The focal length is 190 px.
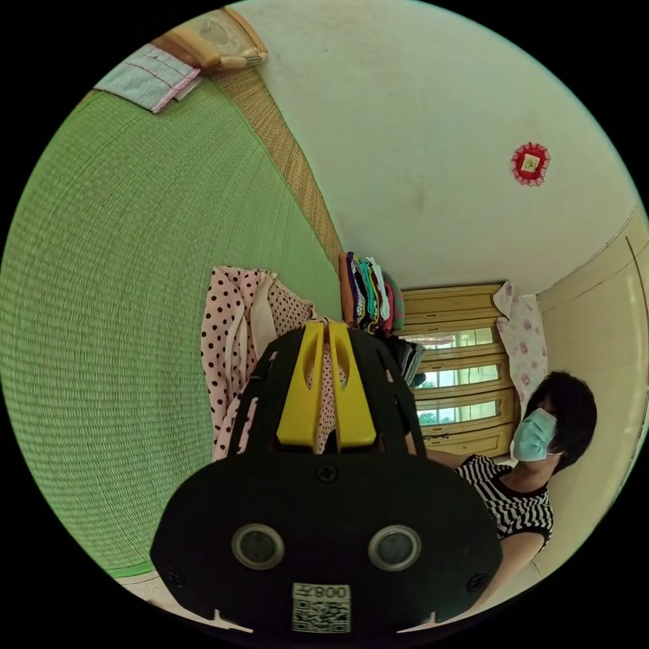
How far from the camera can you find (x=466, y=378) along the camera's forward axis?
89.26 inches

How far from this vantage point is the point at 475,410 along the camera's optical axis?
2139 millimetres

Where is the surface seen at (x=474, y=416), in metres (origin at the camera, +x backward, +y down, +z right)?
(-2.123, 1.260, 2.177)

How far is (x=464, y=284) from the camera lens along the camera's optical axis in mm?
2472

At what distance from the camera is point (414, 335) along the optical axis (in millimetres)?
2544

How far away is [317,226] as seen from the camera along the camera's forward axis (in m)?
0.99

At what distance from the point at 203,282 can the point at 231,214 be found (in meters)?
0.19

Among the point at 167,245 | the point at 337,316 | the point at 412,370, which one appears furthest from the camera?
the point at 412,370

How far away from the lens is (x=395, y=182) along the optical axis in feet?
3.16

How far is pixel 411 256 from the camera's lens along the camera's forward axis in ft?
6.12

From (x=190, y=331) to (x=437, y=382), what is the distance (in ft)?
9.43

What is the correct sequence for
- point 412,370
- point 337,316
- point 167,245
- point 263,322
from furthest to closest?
point 412,370 > point 337,316 > point 263,322 > point 167,245

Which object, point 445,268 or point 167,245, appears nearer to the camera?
point 167,245

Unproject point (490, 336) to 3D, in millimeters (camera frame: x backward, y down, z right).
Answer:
(-2228, 84, 2452)

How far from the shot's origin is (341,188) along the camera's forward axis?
105.3 centimetres

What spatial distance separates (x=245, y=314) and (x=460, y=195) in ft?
5.21

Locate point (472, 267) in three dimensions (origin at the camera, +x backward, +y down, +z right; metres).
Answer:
(-1.945, -0.813, 1.881)

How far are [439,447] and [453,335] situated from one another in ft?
5.40

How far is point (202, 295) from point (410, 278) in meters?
2.59

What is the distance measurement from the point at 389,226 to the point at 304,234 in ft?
3.23

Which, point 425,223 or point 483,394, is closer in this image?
point 425,223

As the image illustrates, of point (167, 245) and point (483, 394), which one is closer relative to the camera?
point (167, 245)

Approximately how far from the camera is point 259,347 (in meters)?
0.40
